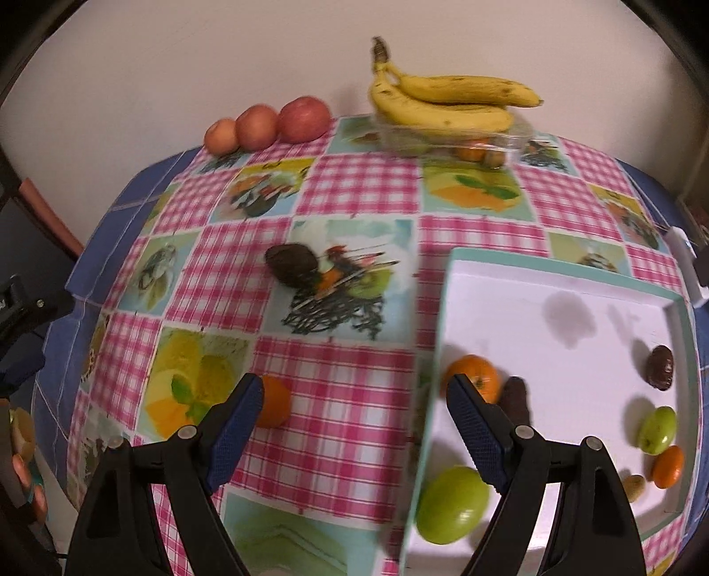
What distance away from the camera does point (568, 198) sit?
22.1 centimetres

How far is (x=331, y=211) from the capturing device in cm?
25.2

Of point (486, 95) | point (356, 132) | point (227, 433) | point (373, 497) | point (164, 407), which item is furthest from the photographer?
point (356, 132)

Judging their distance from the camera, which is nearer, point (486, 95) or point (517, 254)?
point (517, 254)

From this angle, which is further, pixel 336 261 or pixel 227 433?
pixel 336 261

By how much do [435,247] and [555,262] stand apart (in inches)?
4.04

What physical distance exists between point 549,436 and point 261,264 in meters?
0.278

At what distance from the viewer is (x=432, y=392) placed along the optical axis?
14.3 centimetres

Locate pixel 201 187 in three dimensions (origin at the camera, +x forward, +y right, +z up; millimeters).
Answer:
(332, -226, 174)

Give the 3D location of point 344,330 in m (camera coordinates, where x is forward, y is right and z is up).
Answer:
(0.201, -0.007, -0.019)

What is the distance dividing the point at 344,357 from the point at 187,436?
13.3 centimetres

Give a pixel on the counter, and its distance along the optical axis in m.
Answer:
[355,367], 0.186 m

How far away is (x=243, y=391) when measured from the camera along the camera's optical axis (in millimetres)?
92

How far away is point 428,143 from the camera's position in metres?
0.248

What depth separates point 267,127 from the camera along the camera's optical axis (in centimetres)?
32.7

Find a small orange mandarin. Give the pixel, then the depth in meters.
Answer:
(271,407), 0.156 meters

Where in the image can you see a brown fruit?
(660, 367)

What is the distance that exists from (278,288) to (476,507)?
21.6cm

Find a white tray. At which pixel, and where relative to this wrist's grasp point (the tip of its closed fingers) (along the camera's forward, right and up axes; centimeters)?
(576, 320), offset (3.7, 18.1, 2.4)

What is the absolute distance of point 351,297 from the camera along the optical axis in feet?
0.698

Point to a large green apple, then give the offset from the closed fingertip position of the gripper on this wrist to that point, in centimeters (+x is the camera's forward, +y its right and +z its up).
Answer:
(453, 505), offset (-2.5, 5.0, -6.6)

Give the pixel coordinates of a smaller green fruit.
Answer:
(658, 429)

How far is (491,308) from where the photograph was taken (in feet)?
0.607
